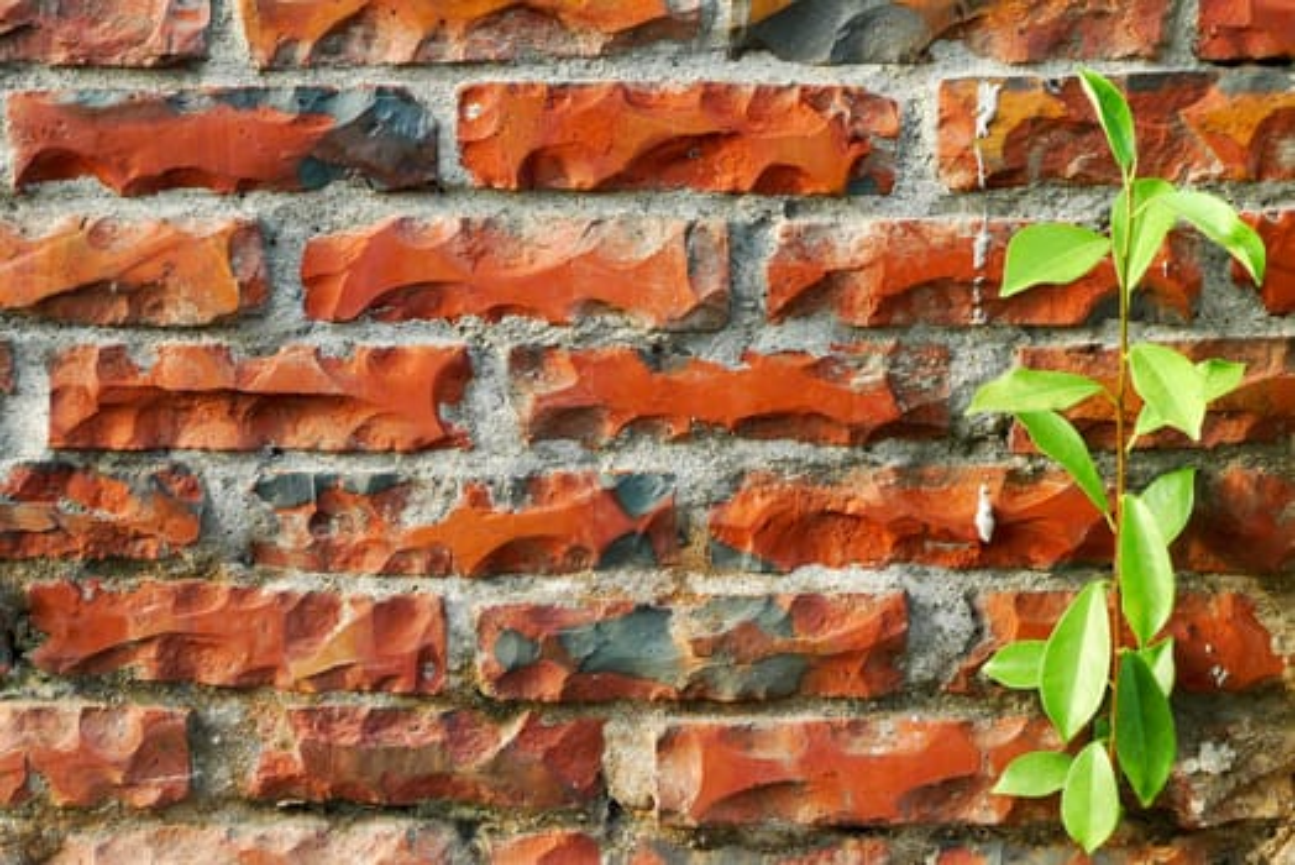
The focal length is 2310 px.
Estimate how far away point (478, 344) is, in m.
1.214
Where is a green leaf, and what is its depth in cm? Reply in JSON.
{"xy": [1076, 663], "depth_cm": 113.8}
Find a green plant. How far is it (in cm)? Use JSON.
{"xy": [1133, 515], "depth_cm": 113.6}
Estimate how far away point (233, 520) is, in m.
1.227
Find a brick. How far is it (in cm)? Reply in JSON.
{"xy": [678, 137], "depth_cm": 119.9}
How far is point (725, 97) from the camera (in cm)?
119.8
